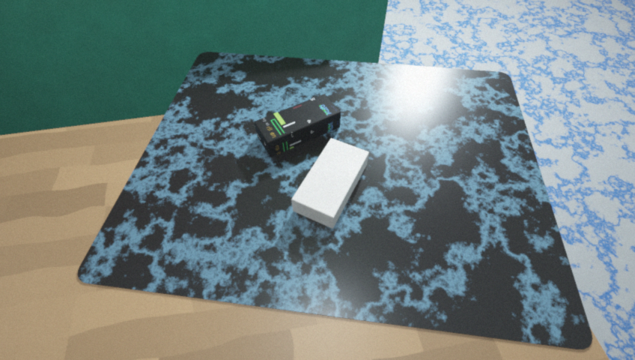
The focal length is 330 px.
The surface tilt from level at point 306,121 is 1 deg.
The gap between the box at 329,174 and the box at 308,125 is 3.3 cm.
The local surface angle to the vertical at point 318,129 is 0 deg.
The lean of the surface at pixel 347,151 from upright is 90 deg.
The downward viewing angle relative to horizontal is 55 deg.
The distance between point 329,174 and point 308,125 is 8.6 cm.
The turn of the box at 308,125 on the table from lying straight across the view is 30 deg.
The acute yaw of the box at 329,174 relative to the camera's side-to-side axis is 63 deg.
